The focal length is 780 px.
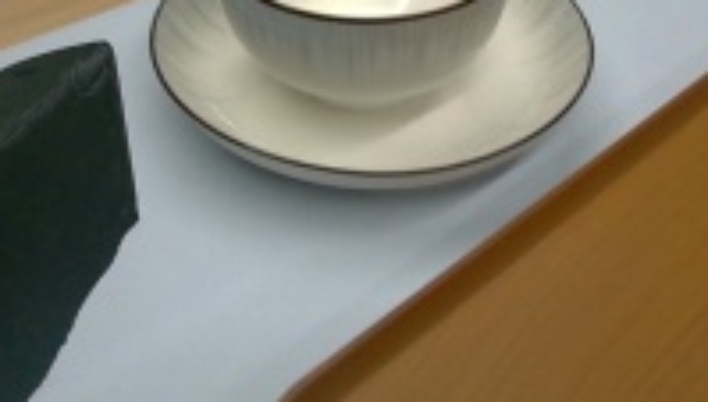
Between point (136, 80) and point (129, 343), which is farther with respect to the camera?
point (136, 80)

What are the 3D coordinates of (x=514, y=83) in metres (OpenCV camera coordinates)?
(0.069, -0.050, 0.325)

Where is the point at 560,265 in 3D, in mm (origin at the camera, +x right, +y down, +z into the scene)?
(71, 22, 264)

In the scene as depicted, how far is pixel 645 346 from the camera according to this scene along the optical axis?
24.1 cm

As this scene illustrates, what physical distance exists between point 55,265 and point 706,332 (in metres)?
0.22

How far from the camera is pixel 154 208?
0.938 ft

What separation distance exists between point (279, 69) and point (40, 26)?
184 millimetres

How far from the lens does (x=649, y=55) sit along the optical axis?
0.35 meters

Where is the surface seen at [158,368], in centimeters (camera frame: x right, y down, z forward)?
(-5.7, 4.8, 23.9)

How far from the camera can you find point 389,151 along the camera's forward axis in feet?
0.98

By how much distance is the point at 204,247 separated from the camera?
0.27 m

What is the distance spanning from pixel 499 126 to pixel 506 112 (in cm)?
1.0

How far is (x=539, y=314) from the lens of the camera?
9.81 inches

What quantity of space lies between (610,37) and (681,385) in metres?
0.19

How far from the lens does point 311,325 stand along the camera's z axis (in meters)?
0.25

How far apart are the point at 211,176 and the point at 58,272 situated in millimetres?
223

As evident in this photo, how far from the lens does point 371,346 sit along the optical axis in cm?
23.2

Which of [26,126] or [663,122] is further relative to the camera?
[663,122]

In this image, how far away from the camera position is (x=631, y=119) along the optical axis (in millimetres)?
322

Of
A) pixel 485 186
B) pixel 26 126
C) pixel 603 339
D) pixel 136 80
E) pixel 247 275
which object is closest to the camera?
pixel 26 126

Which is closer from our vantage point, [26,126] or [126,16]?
[26,126]

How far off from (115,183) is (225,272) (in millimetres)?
181

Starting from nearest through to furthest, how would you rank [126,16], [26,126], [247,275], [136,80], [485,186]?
[26,126] → [247,275] → [485,186] → [136,80] → [126,16]
